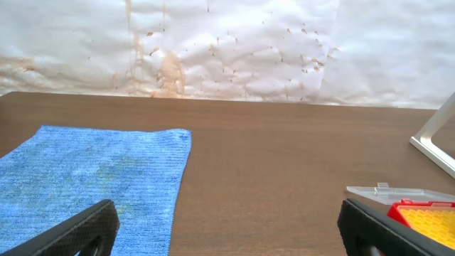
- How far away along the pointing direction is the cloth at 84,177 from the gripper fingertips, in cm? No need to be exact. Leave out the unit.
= 19
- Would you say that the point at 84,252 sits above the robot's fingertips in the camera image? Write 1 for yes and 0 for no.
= 0
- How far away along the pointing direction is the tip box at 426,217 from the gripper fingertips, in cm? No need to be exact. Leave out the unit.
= 13
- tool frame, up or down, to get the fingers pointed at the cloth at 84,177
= down
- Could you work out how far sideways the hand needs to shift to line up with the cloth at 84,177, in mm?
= 217 left
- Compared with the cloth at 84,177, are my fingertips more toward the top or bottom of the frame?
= bottom
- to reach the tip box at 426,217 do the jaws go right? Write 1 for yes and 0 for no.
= 1
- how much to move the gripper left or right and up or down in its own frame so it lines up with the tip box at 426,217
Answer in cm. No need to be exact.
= 23 right; 14 down
